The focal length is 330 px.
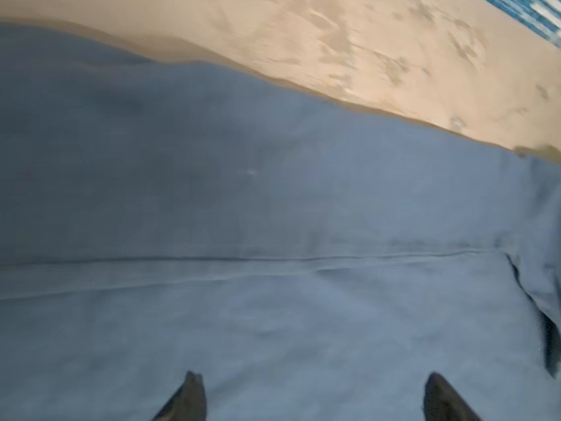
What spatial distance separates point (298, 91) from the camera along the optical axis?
0.654 feet

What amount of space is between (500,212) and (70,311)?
0.294 m

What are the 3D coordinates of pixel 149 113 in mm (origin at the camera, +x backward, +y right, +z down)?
(-168, -63, -44)

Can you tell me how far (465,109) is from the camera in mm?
276

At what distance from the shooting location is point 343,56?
0.230 metres

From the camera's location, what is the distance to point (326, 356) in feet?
0.619

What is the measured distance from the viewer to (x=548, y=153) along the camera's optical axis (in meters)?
0.323

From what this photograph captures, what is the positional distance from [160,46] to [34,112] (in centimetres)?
6.6

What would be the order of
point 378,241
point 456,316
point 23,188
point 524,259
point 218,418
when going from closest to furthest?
point 23,188
point 218,418
point 378,241
point 456,316
point 524,259

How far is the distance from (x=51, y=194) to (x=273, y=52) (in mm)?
139

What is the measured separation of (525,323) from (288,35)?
0.940 ft

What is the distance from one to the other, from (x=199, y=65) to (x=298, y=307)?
0.433ft

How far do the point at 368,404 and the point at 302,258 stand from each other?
9.1cm

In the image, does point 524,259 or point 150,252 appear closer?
point 150,252

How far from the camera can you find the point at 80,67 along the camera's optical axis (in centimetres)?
16.0

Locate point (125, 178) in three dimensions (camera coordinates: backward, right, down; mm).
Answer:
(-157, -68, -14)

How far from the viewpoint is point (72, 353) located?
14.9cm

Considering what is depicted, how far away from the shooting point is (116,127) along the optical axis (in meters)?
0.163

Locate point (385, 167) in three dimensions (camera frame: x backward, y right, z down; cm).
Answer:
(-22.8, 7.4, -2.9)

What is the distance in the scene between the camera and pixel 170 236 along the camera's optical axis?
0.544 ft

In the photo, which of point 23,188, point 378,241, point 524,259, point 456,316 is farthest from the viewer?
point 524,259

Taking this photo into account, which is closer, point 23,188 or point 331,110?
point 23,188
